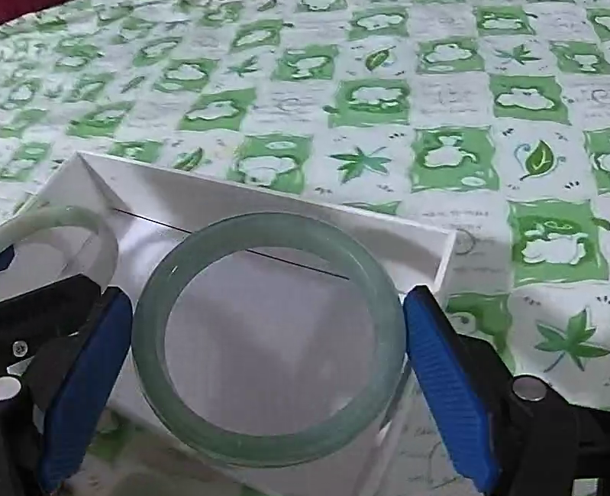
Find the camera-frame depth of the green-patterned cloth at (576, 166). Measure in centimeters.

20.3 centimeters

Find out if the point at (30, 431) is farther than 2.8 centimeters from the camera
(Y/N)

Y

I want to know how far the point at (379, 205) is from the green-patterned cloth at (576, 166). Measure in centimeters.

10.3 centimeters

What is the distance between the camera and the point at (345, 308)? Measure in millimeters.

188 millimeters

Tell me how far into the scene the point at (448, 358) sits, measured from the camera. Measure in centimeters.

9.2 centimeters

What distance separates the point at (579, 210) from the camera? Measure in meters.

0.188 meters

